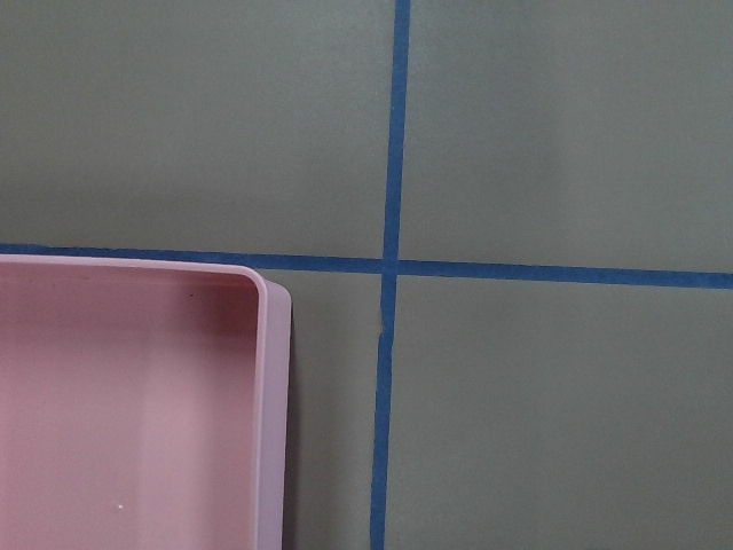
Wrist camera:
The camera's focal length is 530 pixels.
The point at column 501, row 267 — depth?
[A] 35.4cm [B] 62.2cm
A
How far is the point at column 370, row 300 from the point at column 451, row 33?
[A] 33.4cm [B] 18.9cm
B
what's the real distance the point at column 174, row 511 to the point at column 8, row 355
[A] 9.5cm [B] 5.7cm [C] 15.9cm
C
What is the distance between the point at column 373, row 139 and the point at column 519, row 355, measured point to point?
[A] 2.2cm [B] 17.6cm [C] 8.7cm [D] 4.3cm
B
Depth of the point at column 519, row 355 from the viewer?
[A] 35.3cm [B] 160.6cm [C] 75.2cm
A
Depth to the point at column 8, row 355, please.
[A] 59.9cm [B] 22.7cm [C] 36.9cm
C
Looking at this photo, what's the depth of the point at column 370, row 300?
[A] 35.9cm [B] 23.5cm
A
